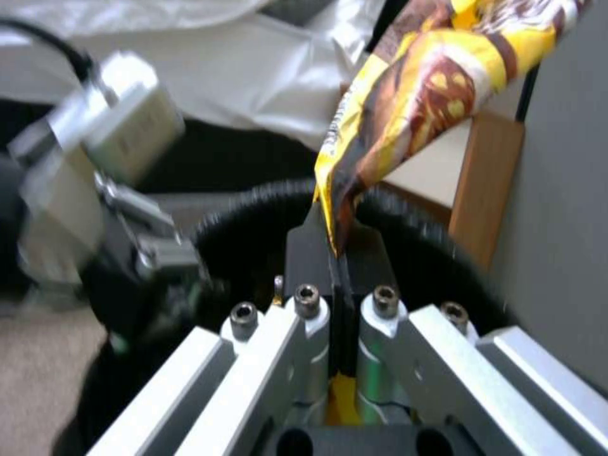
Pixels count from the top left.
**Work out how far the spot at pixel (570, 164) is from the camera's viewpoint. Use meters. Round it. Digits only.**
0.71

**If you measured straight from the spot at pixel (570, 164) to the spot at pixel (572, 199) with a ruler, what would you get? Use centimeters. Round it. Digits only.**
6

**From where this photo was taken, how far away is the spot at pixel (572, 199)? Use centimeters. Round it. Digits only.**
71

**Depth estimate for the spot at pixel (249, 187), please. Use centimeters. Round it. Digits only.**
80

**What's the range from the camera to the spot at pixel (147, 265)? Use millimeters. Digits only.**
144

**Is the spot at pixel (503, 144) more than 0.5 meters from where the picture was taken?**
Yes.

